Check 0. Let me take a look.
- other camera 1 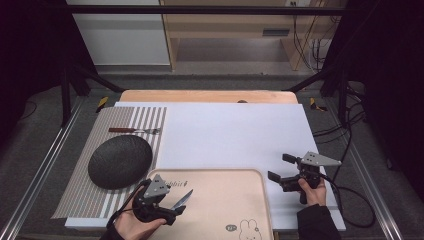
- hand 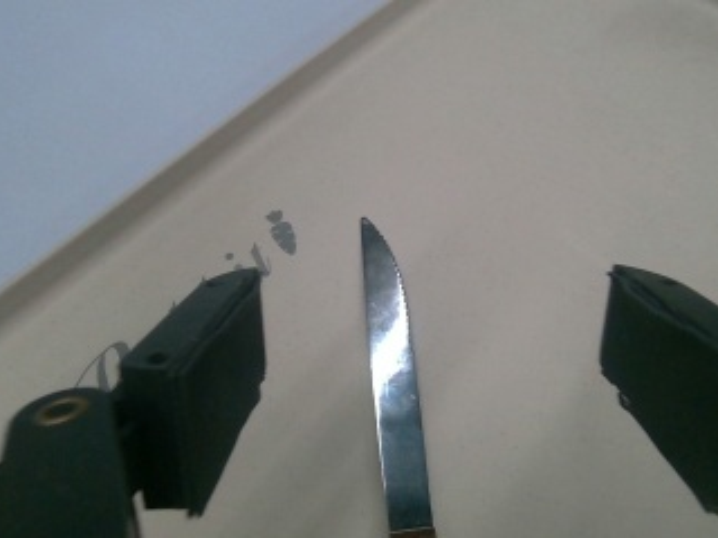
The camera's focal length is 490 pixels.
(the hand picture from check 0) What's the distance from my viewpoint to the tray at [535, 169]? It's roughly 20.1cm from the lens.
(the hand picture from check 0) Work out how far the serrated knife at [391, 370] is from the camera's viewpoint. That's 16.5cm.
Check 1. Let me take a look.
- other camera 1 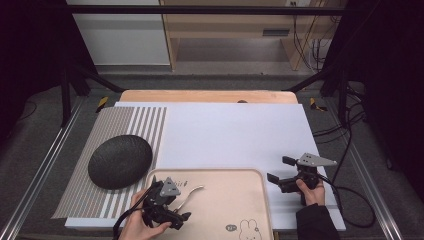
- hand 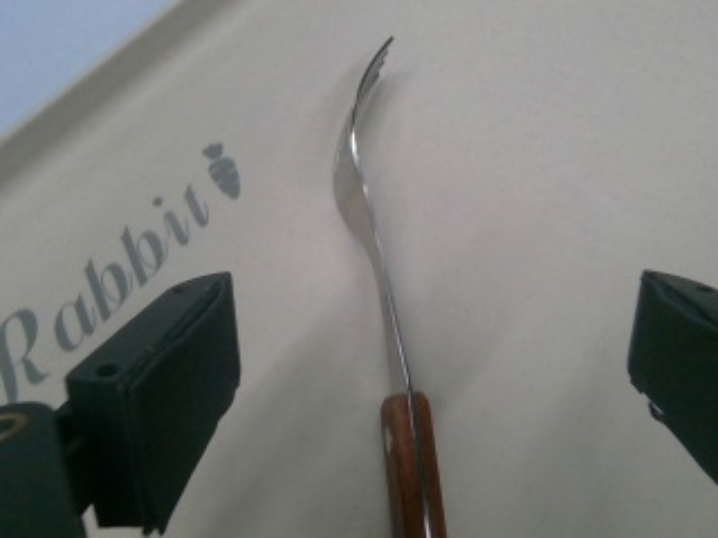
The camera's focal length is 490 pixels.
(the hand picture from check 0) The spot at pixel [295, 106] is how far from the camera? It's 21.3cm away.
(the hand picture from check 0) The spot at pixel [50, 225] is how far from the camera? Roughly 19.4cm.
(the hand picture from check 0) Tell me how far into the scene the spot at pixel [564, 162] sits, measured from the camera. Its depth is about 20.2cm.
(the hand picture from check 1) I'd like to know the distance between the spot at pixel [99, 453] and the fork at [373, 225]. 10.0cm
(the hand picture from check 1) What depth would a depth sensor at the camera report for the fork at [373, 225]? 14.9cm or so.
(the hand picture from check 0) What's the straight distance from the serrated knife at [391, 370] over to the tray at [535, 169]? I get 10.5cm.
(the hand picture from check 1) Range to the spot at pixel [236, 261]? It's about 14.5cm away.
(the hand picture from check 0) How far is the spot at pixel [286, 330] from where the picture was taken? Its depth is about 17.2cm.
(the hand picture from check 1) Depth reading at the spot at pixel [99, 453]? About 6.5cm from the camera.
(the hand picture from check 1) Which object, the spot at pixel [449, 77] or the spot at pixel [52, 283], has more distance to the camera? The spot at pixel [449, 77] is deeper.
